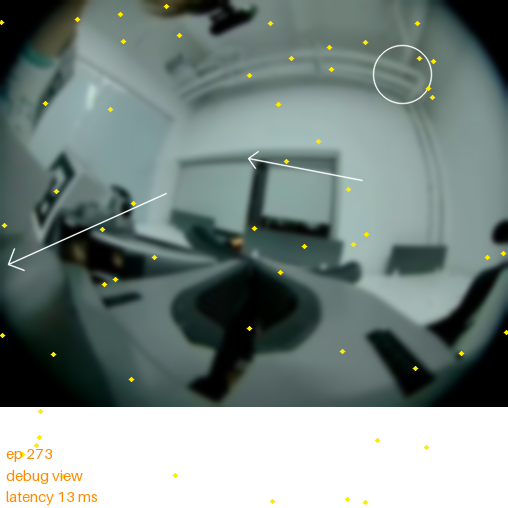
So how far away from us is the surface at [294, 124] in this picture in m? 1.05 m
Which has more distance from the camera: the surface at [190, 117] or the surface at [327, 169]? the surface at [190, 117]
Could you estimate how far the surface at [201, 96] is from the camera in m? 1.73 m
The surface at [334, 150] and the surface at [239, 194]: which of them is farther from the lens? the surface at [239, 194]
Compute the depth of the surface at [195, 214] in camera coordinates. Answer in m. 1.51 m
